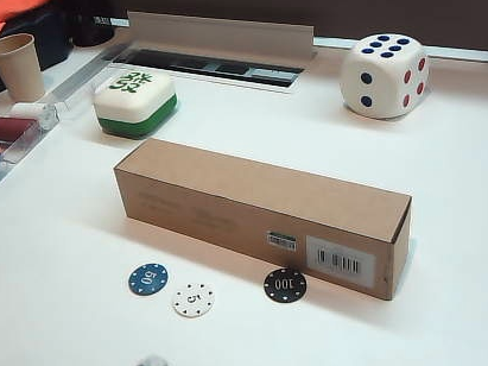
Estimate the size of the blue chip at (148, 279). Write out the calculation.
Real size ~ 3.9 cm
Endpoints: (128, 279), (168, 279)
Apparent size = 168 - 128 = 40 px
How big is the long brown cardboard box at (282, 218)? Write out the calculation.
Real size ~ 29.5 cm
Endpoints: (115, 177), (407, 250)
Apparent size = sqrt((407 - 115)**2 + (250 - 177)**2) = 301 px
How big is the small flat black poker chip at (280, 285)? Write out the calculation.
Real size ~ 3.8 cm
Endpoints: (264, 285), (306, 285)
Apparent size = 306 - 264 = 42 px
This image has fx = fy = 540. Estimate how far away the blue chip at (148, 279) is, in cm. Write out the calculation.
Depth = focal length * real size / apparent size = 540 * 3.9 / 40 = 52.6 cm
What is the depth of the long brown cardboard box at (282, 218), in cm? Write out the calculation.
Depth = focal length * real size / apparent size = 540 * 29.5 / 301 = 52.9 cm
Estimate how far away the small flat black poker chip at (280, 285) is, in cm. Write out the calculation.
Depth = focal length * real size / apparent size = 540 * 3.8 / 42 = 48.9 cm
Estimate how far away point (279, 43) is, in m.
0.855
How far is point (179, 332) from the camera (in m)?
0.468
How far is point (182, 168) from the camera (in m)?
0.550
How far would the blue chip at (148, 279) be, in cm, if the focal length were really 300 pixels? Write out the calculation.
Depth = focal length * real size / apparent size = 300 * 3.9 / 40 = 29.2 cm
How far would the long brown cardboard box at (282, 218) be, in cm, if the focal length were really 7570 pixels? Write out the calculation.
Depth = focal length * real size / apparent size = 7570 * 29.5 / 301 = 741.9 cm
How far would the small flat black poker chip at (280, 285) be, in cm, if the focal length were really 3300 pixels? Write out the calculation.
Depth = focal length * real size / apparent size = 3300 * 3.8 / 42 = 298.6 cm
